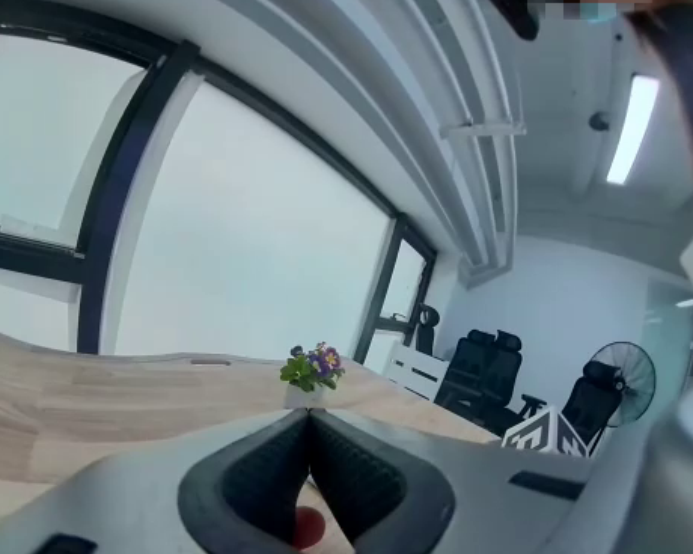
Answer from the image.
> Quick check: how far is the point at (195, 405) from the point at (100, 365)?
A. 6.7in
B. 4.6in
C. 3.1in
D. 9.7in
D. 9.7in
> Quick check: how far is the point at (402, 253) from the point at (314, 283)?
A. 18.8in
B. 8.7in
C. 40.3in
C. 40.3in
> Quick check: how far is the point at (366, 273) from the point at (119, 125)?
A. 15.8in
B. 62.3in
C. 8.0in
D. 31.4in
B. 62.3in
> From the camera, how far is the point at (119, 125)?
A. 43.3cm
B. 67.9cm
A. 43.3cm
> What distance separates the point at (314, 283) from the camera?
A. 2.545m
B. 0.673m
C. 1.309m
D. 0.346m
C. 1.309m
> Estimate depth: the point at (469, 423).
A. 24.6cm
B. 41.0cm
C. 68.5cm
C. 68.5cm
